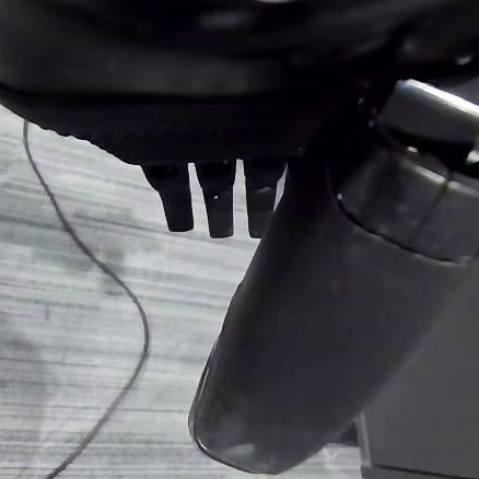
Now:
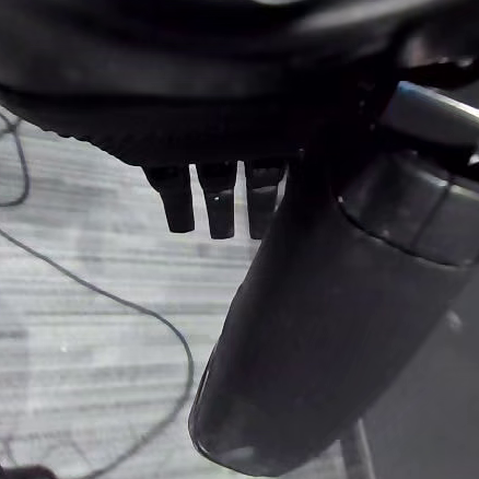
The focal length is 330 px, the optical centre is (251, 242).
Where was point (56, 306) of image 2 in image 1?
[108, 225]
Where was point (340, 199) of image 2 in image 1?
on the gripper
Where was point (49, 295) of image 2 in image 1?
[104, 216]
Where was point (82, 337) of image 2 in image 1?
[125, 253]
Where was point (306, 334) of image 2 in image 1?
on the gripper
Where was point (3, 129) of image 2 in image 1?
hidden
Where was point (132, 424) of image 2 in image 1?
[157, 330]
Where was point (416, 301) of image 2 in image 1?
on the gripper
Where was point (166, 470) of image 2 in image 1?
[181, 374]
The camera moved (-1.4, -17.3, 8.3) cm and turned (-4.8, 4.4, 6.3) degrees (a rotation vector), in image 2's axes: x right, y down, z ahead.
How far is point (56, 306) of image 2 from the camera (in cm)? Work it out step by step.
Match in image 1: (108, 225)
Lens distortion: small
With the camera's turn undone = (108, 225) rotated by (4.8, -4.4, -6.3) degrees = (73, 214)
Disparity in y = 214 − 306 = -92 px
Pixels from centre = 214 − 242 = -28 px
Depth = (focal length × move down − pixels from centre × move ahead) ÷ disparity = (330 × (-17.3) − (-28) × 8.3) ÷ (-92) = (-5709 − (-232.4)) ÷ (-92) = -5476.6 ÷ (-92) = 59.5 cm
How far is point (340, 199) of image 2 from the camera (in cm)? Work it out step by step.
Match in image 1: it moves with the camera, so can't triangulate
Estimated depth ≈ 5.5 cm
